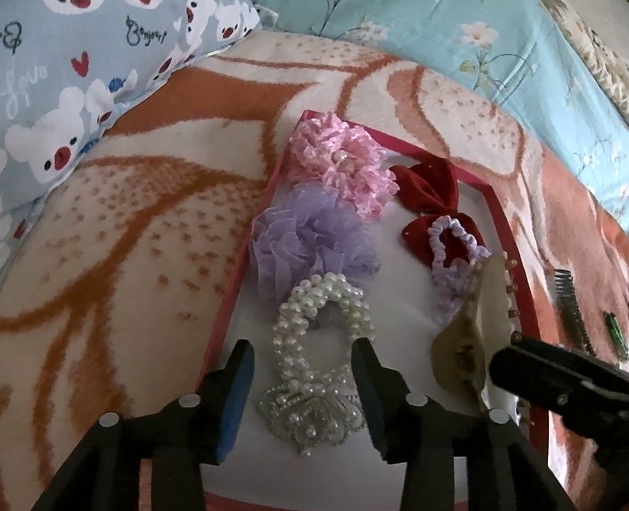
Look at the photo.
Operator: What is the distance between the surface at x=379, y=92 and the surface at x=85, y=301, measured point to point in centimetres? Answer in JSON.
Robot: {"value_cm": 42.6}
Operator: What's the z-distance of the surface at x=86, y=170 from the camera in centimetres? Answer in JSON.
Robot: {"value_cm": 19.6}
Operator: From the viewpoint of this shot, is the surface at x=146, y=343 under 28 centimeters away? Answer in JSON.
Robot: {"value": true}
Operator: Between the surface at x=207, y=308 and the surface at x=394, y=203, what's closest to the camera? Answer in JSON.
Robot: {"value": "surface at x=207, y=308"}
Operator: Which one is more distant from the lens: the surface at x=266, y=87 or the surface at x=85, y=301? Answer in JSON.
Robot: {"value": "surface at x=266, y=87"}
